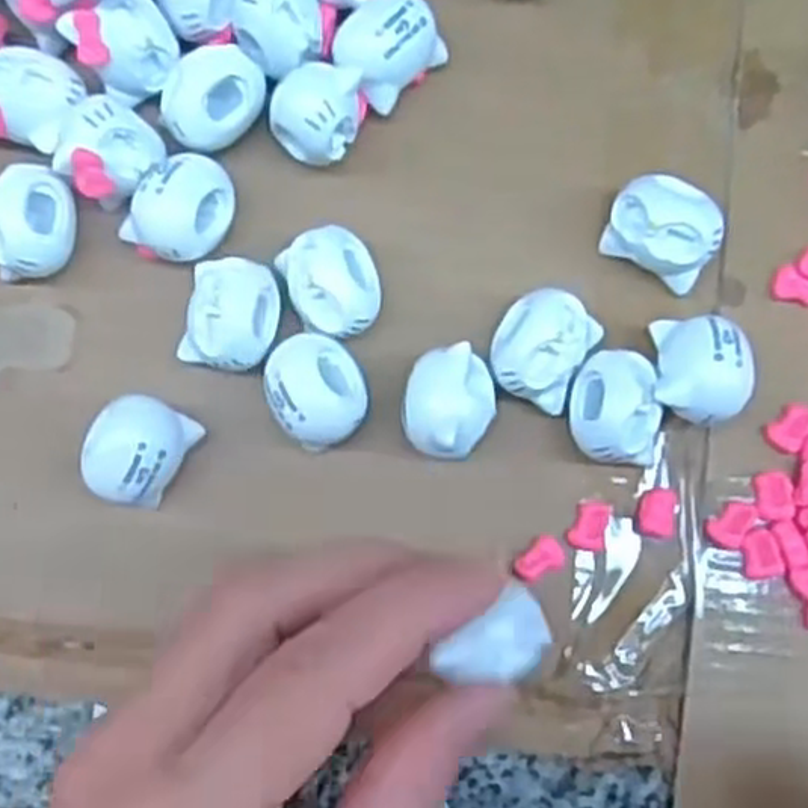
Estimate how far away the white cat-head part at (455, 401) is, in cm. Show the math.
Endpoints: (455, 343), (455, 461)
True size ≈ 2.8 cm
Apparent size = 461 - 343 = 118 px
Focal length ≈ 1050 px
Distance from the camera = focal length · true size / apparent size = 1050 · 2.8 / 118 = 24.9 cm
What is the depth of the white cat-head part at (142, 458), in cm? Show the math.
Endpoints: (165, 402), (102, 500)
True size ≈ 2.7 cm
Apparent size = √((165 - 102)² + (500 - 402)²) = 117 px
Distance from the camera = focal length · true size / apparent size = 1050 · 2.7 / 117 = 24.2 cm
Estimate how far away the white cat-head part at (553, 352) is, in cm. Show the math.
Endpoints: (571, 293), (515, 397)
True size ≈ 2.8 cm
Apparent size = √((571 - 515)² + (397 - 293)²) = 118 px
Distance from the camera = focal length · true size / apparent size = 1050 · 2.8 / 118 = 24.9 cm
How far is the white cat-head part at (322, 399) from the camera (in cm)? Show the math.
Endpoints: (315, 333), (316, 450)
True size ≈ 2.8 cm
Apparent size = √((316 - 315)² + (450 - 333)²) = 117 px
Distance from the camera = focal length · true size / apparent size = 1050 · 2.8 / 117 = 25.1 cm
